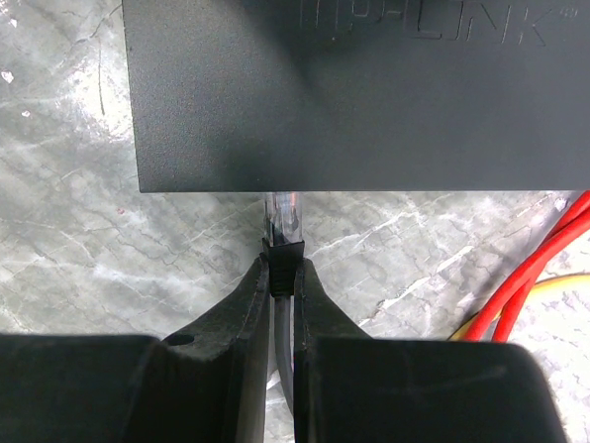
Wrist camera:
Query: Depth of the spot at pixel (320,148) from the viewer? Answer in a sentence.
Result: The spot at pixel (320,148) appears at a camera distance of 0.114 meters.
Query: Depth of the switch at (369,94) from the viewer? Answer in a sentence.
Result: The switch at (369,94) appears at a camera distance of 0.111 meters.
Query: Depth of the spot at pixel (415,321) from the viewer? Answer in a sentence.
Result: The spot at pixel (415,321) appears at a camera distance of 0.173 meters.
Query: Depth of the spot at pixel (264,276) from the viewer? Answer in a sentence.
Result: The spot at pixel (264,276) appears at a camera distance of 0.119 meters.
Query: Depth of the plug at (285,217) from the viewer? Answer in a sentence.
Result: The plug at (285,217) appears at a camera distance of 0.128 meters.
Query: Depth of the spot at pixel (423,289) from the viewer? Answer in a sentence.
Result: The spot at pixel (423,289) appears at a camera distance of 0.168 meters.
Query: In terms of distance to the camera, which is greater: the spot at pixel (457,309) or the spot at pixel (146,175)? Answer in a sentence.
Result: Measured from the camera, the farther of the spot at pixel (457,309) and the spot at pixel (146,175) is the spot at pixel (457,309).
Query: So how far away from us is the spot at pixel (53,89) in this picture? Answer in a sentence.
Result: The spot at pixel (53,89) sits 0.119 meters from the camera.
